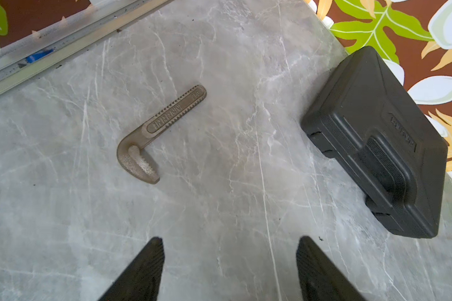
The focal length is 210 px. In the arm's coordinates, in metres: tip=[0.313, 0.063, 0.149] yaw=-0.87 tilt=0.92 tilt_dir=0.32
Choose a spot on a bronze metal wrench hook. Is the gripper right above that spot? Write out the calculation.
Bronze metal wrench hook: pixel (156, 131)
Spot straight below the gripper: (170, 231)
Error right in the picture: about -0.025 m
Error up in the picture: about 0.091 m
Picture right, in the arm's axes = (cos(yaw), sin(yaw)) = (cos(-0.87), sin(-0.87)) = (0.645, -0.764)
Picture up, in the arm's axes = (-sin(yaw), cos(yaw)) = (0.764, 0.645)
Move = error right * picture right + error up * picture up = -0.025 * (0.645, -0.764) + 0.091 * (0.764, 0.645) = (0.053, 0.078) m
Target = tip + move = (0.313, 0.063) + (0.053, 0.078) = (0.366, 0.141) m
Distance to move = sqrt(0.053^2 + 0.078^2) = 0.094 m
Lined up (within 0.02 m)? 0.094 >= 0.02, so no
